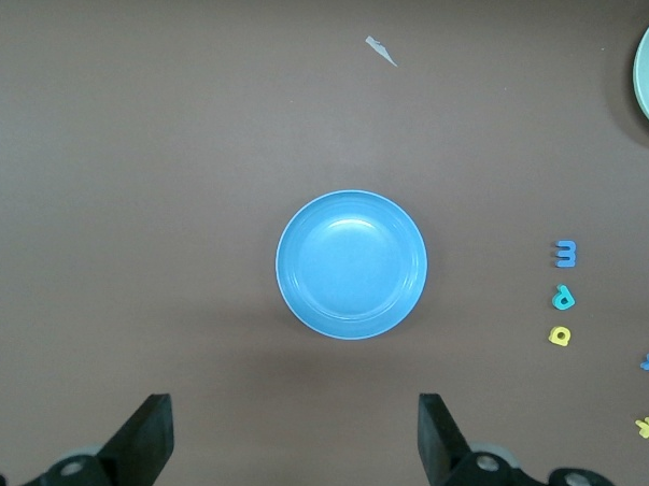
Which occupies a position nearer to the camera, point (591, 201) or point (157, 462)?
point (157, 462)

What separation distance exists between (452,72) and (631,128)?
253 mm

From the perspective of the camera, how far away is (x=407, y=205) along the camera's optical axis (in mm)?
566

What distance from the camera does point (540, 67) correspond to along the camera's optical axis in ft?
1.822

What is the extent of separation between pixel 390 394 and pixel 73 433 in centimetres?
45.2

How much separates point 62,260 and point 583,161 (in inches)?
28.58

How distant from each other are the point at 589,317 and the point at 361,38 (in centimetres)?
49.3

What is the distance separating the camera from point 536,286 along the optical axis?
57.2 cm

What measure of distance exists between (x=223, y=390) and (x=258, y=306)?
0.426ft

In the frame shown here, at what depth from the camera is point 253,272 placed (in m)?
0.571

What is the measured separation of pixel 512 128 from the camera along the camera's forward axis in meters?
0.560

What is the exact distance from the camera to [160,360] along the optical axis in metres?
0.579

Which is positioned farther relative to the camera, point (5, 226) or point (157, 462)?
point (5, 226)

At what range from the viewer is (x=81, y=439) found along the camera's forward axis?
585 mm

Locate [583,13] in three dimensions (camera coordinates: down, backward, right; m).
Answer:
(-0.305, -0.552, 0.344)

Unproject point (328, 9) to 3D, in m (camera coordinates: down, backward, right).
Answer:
(-0.311, -0.553, 0.006)

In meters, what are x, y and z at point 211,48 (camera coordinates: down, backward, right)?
(-0.260, -0.555, -0.151)

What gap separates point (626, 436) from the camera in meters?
0.582

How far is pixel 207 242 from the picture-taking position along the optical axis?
0.569 meters

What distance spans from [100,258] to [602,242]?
0.690m

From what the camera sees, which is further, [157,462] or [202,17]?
[202,17]
